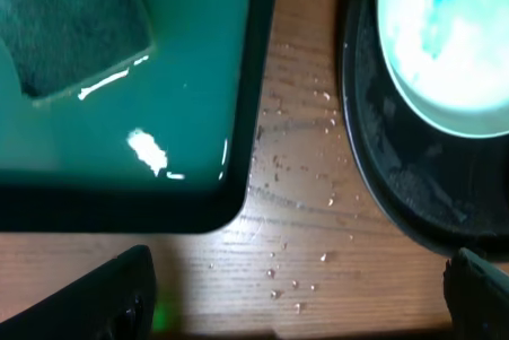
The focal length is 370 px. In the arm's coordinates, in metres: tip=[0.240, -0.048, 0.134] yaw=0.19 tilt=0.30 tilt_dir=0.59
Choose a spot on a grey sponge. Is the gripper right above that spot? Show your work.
Grey sponge: pixel (38, 14)
Spot straight below the gripper: (237, 119)
Gap right in the picture ≈ -0.088 m
Gap up in the picture ≈ 0.060 m
Picture right, in the arm's axes = (cos(yaw), sin(yaw)) = (cos(0.19), sin(0.19)) = (0.982, 0.189)
Picture up, in the arm's axes = (-sin(yaw), cos(yaw)) = (-0.189, 0.982)
Move = gap right * picture right + gap up * picture up = -0.088 * (0.982, 0.189) + 0.060 * (-0.189, 0.982) = (-0.098, 0.042) m
Target = tip + move = (0.240, -0.048) + (-0.098, 0.042) = (0.142, -0.006) m
Length of the move = sqrt((-0.098)^2 + 0.042^2) = 0.107 m
Lined up (within 0.02 m)? 0.107 >= 0.02, so no
